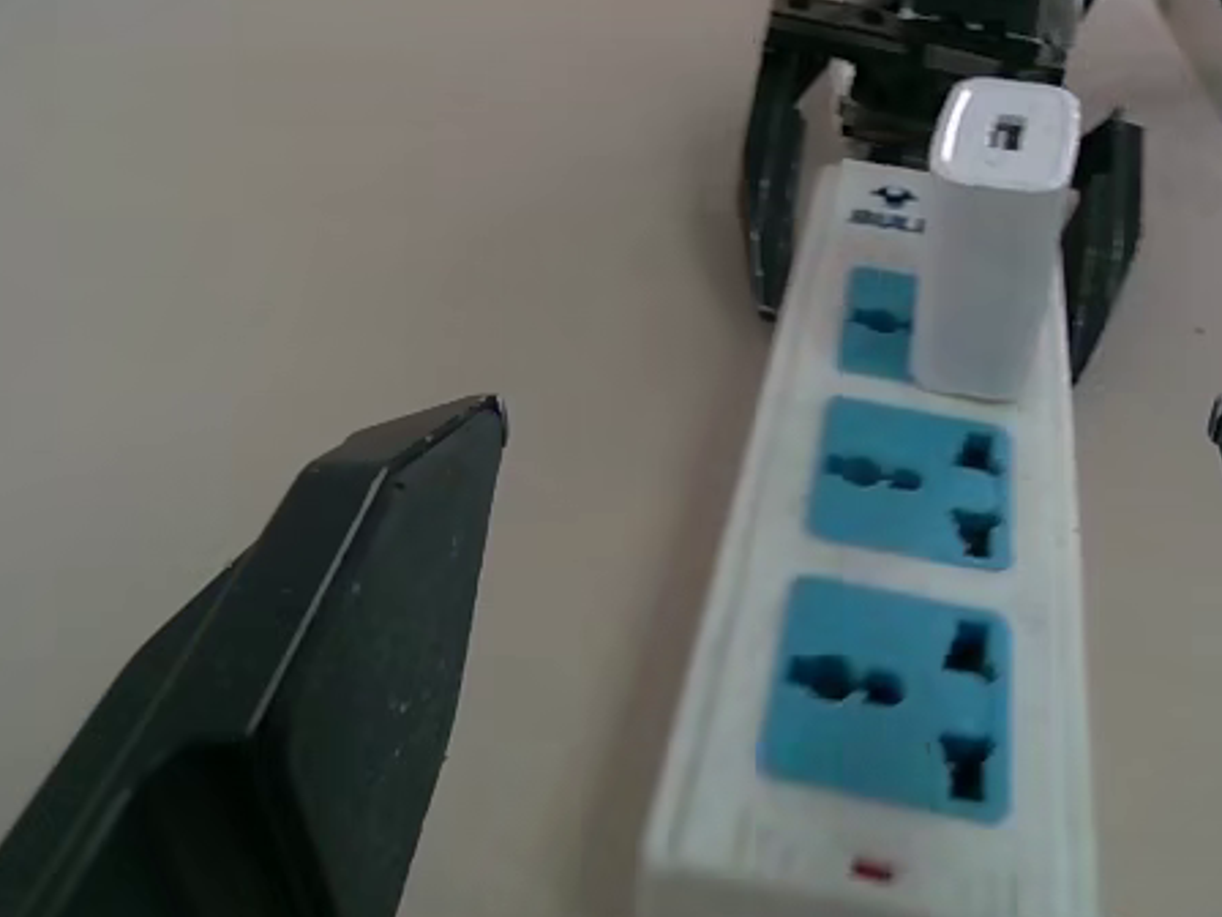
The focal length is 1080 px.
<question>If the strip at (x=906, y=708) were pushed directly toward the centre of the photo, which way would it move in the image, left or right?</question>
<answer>left</answer>
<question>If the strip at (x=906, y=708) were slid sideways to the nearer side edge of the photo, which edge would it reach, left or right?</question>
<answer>right</answer>
